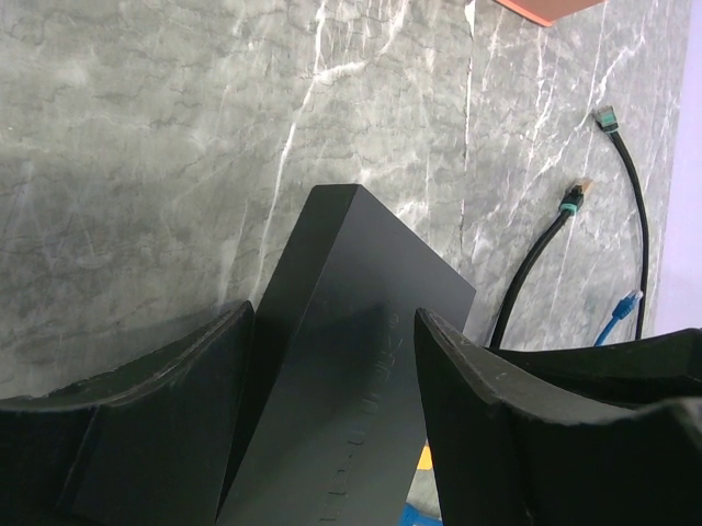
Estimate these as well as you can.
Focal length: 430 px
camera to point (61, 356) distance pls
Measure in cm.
~11.5 cm
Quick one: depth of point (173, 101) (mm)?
~128 mm
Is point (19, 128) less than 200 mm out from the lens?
Yep
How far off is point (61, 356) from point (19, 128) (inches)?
~2.3 in
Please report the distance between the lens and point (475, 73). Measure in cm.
~24.0 cm
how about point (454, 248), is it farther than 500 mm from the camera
Nope
